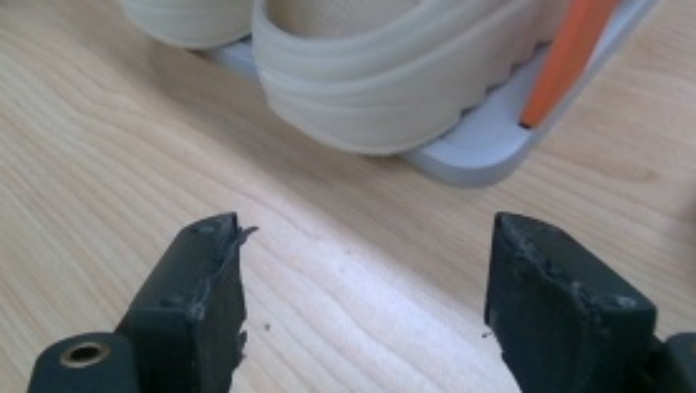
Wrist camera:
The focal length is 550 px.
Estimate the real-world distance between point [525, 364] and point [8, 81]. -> 34.5 cm
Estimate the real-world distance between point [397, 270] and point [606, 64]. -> 13.3 cm
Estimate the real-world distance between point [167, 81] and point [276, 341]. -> 16.7 cm
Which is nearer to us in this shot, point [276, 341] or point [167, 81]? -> point [276, 341]
